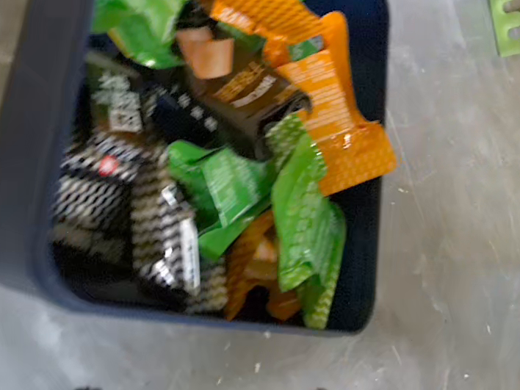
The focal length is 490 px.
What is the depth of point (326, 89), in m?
0.254
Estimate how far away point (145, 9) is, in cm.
18.9
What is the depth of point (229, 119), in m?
0.211
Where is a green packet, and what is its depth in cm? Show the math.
Position in the image: (308, 217)
Endpoints: (301, 130), (318, 328)
Size in the image = √((318 − 301)² + (328 − 130)²) = 199 px
Actual size ≈ 9.8 cm
Depth = focal length × actual size / size in the image = 490 × 9.8 / 199 = 24.1 cm
